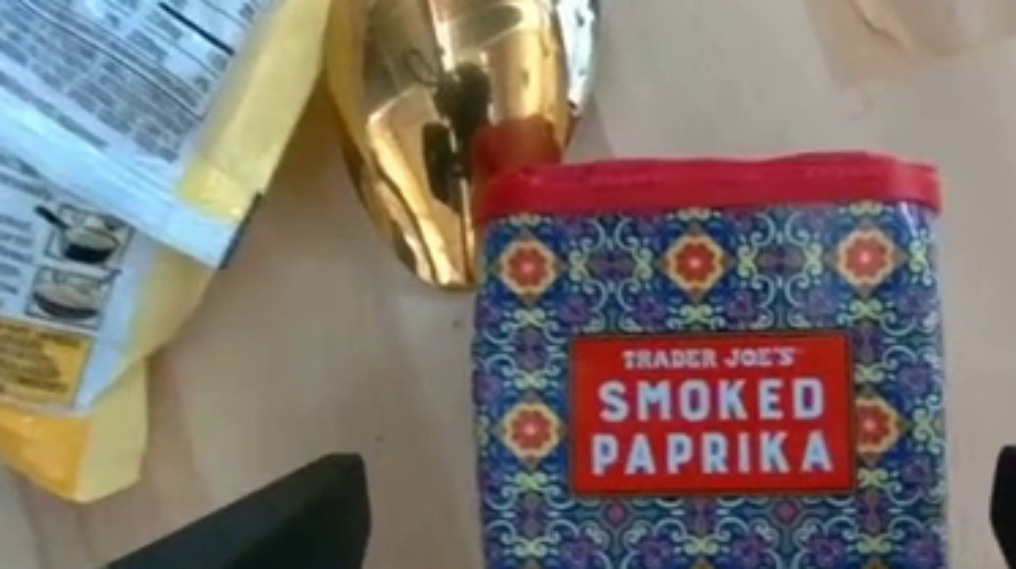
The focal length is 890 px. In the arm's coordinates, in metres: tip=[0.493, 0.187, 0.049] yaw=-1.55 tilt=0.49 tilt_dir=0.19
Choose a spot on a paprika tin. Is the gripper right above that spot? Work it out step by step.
Paprika tin: pixel (704, 464)
Spot straight below the gripper: (706, 498)
Gap right in the picture ≈ -0.001 m
Gap up in the picture ≈ 0.004 m
Picture right, in the arm's axes = (cos(yaw), sin(yaw)) = (cos(-1.55), sin(-1.55)) = (0.021, -1.000)
Picture up, in the arm's axes = (-sin(yaw), cos(yaw)) = (1.000, 0.021)
Move = gap right × picture right + gap up × picture up = -0.001 × (0.021, -1.000) + 0.004 × (1.000, 0.021) = (0.004, 0.001) m
Target = tip + move = (0.493, 0.187) + (0.004, 0.001) = (0.497, 0.188) m
Length of the move = √(0.004² + 0.001²) = 0.004 m
Lined up (within 0.02 m)? 0.004 < 0.02, so yes
